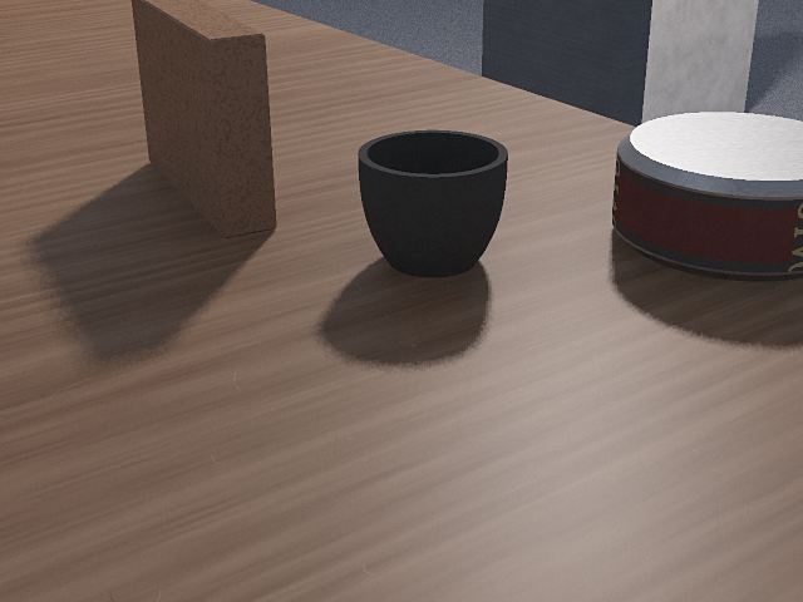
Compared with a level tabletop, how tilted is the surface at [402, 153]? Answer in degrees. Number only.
88
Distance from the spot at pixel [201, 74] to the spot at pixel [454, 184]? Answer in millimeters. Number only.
103
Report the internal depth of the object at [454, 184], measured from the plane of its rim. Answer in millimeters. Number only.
37
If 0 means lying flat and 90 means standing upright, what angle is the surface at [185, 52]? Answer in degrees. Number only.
90
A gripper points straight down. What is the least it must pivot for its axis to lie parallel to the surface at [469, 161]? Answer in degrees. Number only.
3
